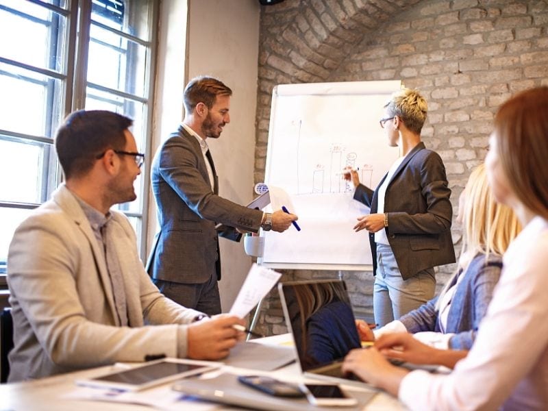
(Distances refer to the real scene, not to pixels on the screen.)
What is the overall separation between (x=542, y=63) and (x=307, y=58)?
65.3 inches

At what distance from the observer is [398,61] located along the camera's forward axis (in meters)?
4.70

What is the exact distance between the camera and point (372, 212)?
3375 millimetres

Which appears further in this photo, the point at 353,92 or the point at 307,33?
the point at 307,33

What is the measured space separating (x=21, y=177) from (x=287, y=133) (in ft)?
5.36

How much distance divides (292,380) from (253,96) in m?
3.81

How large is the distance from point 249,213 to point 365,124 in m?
1.18

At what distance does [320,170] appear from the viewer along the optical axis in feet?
12.7

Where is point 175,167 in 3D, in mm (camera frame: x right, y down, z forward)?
(-463, -179, 2916)

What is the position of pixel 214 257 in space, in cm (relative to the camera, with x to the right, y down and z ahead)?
(-29, 26, 305)

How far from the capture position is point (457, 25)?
14.7ft

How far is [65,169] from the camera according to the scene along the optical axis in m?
1.77

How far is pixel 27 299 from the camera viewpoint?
1.48m

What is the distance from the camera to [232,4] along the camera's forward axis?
4.67 metres

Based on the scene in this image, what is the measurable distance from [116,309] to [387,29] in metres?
3.69

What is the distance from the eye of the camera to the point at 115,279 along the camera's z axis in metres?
1.74

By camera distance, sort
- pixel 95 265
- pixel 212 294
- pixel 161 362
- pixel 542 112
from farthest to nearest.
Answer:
pixel 212 294
pixel 95 265
pixel 161 362
pixel 542 112

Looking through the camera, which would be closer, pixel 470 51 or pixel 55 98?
pixel 55 98

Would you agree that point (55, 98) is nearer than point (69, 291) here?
No

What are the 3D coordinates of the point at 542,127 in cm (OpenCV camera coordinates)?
(47, -14, 109)

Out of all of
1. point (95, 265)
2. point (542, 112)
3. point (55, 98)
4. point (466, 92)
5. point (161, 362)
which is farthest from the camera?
point (466, 92)

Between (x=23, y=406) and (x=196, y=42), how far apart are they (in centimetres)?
360

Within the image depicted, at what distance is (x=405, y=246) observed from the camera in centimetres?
308
